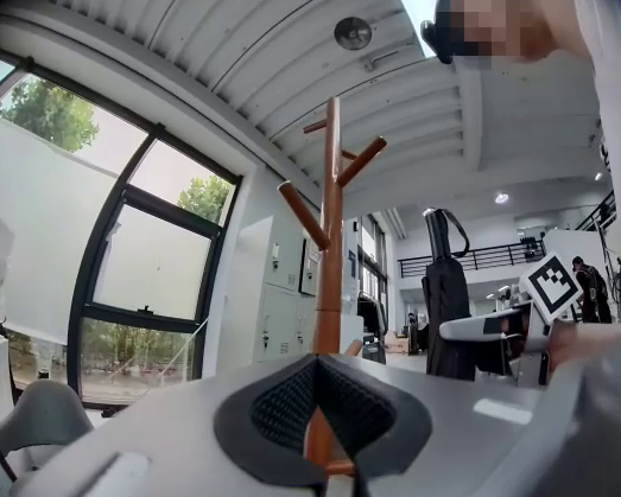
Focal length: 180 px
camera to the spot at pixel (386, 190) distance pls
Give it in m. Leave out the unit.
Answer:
2.152
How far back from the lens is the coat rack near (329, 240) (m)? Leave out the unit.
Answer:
0.225
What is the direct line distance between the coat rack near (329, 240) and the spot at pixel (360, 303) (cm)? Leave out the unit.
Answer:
331.7
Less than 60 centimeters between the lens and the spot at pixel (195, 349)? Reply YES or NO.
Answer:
NO.
